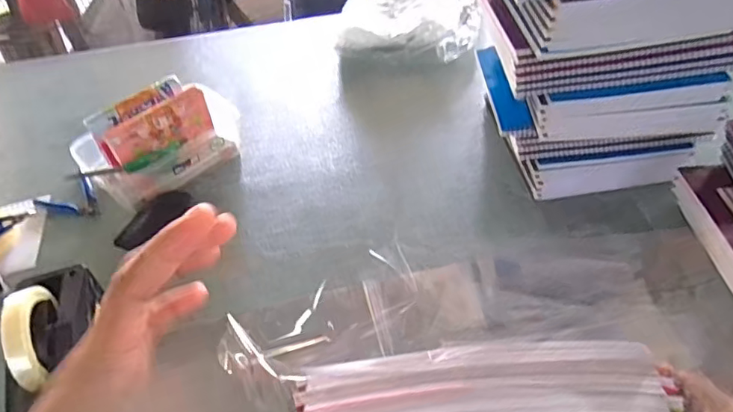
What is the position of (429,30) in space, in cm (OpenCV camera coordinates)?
(11.9, -33.4, 101.9)

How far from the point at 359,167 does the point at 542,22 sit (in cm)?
35.3

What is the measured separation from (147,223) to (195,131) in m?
0.170

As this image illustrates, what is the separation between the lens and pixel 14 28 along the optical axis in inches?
86.95

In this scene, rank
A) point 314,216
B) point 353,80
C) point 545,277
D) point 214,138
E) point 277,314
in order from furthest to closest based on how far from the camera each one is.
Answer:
1. point 353,80
2. point 214,138
3. point 314,216
4. point 545,277
5. point 277,314

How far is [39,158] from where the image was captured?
0.918 metres

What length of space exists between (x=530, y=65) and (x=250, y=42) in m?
0.756

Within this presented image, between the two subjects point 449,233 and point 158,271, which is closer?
point 158,271

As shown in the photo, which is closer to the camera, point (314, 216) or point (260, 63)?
point (314, 216)

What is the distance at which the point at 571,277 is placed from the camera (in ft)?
2.192

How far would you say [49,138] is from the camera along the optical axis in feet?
3.177

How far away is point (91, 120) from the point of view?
77.8 cm

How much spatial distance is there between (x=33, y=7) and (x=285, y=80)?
5.315ft

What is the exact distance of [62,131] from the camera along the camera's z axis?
98.2 centimetres

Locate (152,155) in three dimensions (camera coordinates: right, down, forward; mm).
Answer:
(-319, -75, 797)

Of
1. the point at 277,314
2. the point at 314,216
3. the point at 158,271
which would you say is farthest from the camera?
the point at 314,216

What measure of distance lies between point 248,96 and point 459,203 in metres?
0.489

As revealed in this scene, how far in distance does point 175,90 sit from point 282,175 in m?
0.213

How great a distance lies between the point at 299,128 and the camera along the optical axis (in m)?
0.922

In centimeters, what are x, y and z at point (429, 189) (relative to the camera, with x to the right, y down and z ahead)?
(9.0, -2.4, 77.1)

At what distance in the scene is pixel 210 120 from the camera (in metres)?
0.835

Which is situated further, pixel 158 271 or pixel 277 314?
pixel 277 314

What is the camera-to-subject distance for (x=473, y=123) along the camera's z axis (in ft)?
2.834
